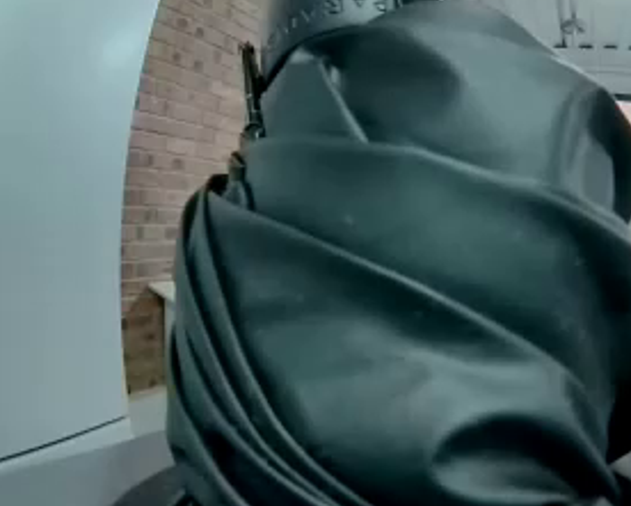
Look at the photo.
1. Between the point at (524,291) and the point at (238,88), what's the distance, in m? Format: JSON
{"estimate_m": 1.42}
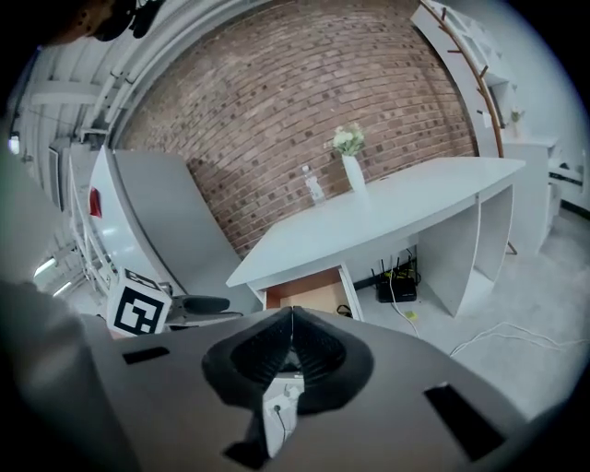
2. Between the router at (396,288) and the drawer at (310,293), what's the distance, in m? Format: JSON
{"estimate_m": 0.72}
